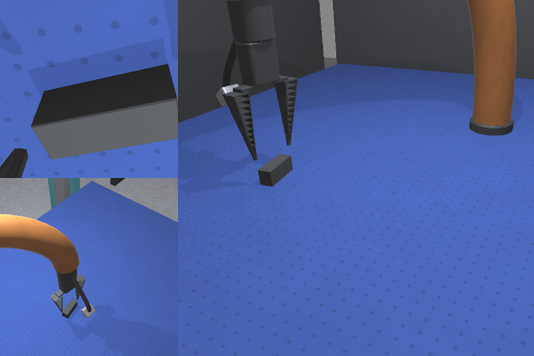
is point (118, 112) nearer to camera compared to point (42, 106) -> Yes
Depth of the block @ (108, 114) from the viewer? -> The camera is 12.1 centimetres from the block @ (108, 114).
I need to know: is point (139, 102) over 20 centimetres from the camera? -> No
depth of point (159, 69) -> 13.4 centimetres, roughly.
